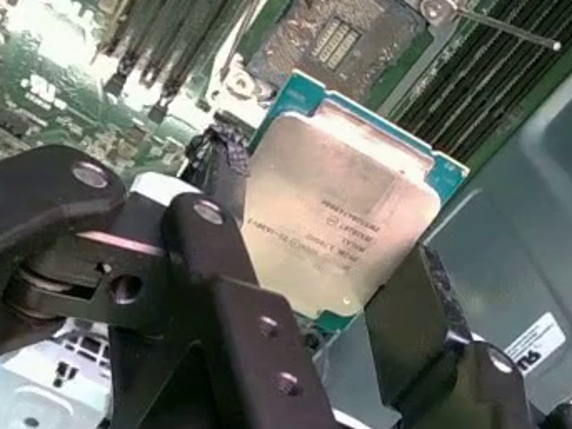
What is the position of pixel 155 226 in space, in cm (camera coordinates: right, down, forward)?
(-2.2, 0.2, 11.4)

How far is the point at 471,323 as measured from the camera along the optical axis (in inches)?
10.28

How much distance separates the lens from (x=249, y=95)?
0.946ft

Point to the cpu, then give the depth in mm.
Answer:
[342, 211], 150 mm

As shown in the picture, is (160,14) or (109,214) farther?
(160,14)

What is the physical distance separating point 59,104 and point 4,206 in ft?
0.717

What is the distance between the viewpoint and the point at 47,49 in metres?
0.284

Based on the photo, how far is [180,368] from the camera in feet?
0.296

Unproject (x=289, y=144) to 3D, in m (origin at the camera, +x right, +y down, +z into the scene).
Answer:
(0.001, -0.015, 0.142)

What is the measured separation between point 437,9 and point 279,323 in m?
0.219

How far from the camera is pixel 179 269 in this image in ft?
0.332

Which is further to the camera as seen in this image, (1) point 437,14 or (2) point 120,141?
(2) point 120,141

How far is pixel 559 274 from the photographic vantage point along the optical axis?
23.4 cm

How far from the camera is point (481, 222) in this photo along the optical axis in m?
0.294

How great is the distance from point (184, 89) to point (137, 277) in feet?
0.641

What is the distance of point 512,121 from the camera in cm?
30.2

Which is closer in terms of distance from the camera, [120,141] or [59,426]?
[59,426]

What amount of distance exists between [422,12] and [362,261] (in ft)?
0.512
